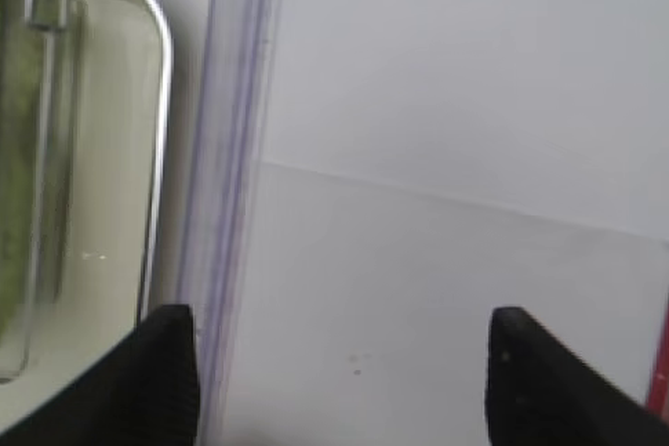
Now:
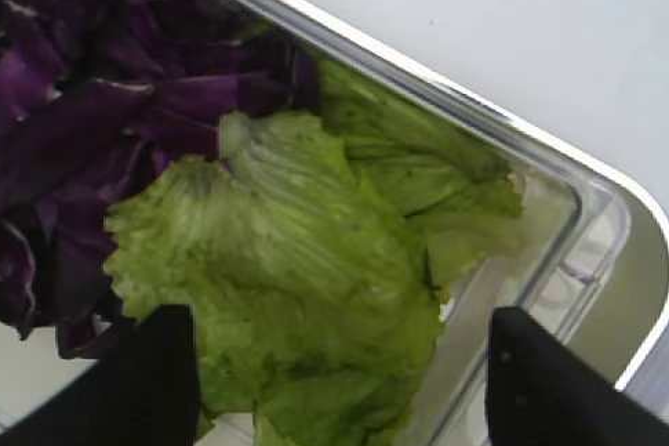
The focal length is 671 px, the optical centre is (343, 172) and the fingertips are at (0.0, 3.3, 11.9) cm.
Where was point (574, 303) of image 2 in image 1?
[50, 60]
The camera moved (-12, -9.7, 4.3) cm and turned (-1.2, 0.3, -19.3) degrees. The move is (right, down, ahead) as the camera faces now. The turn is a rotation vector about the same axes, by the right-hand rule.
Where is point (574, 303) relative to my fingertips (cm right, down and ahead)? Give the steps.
Same point in image 1: (50, 60)
Lens distortion: small
Without the rotation = (50, 60) rotated by (1.2, -0.3, 19.3) degrees = (101, -46)
Disparity in x = 101 − 574 = -473 px
Pixels from centre = 101 − 343 = -242 px
Depth = (focal length × move right − pixels from centre × move ahead) / disparity = (671 × (-12) − (-242) × 4.3) / (-473) = (-8052 − (-1040.6)) / (-473) = -7011.4 / (-473) = 14.8 cm
Right of the camera = (x − centre x) × depth / focal length = (574 − 343) × 14.8 / 671 = 5.1 cm
Down from the camera = (y − centre y) × depth / focal length = (303 − 172) × 14.8 / 671 = 2.9 cm
Offset = (right, down, depth) − fingertips = (5.1, 2.9, 14.8) − (0.0, 3.3, 11.9) = (5.1, -0.4, 2.9) cm
Would closing now pinch that exact spot? no
